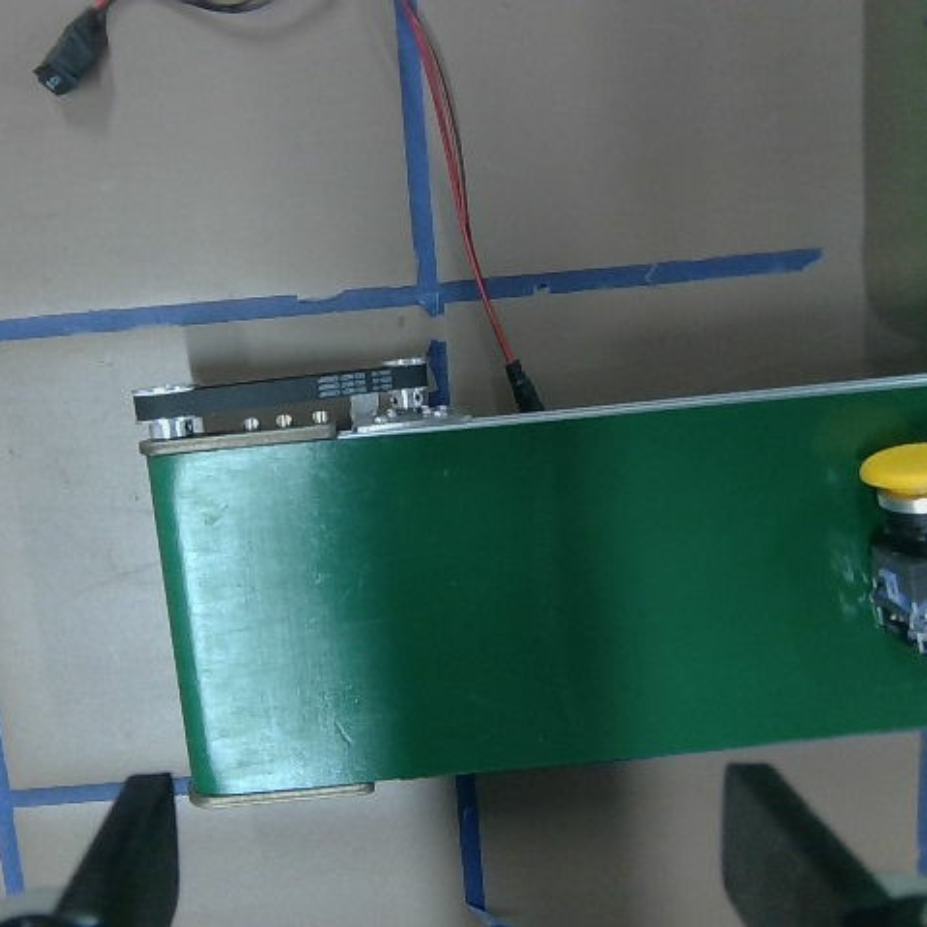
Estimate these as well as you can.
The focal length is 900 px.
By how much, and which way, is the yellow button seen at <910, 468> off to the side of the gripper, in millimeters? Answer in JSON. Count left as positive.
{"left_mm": -197}
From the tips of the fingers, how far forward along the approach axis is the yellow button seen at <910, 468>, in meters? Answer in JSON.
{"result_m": 0.196}
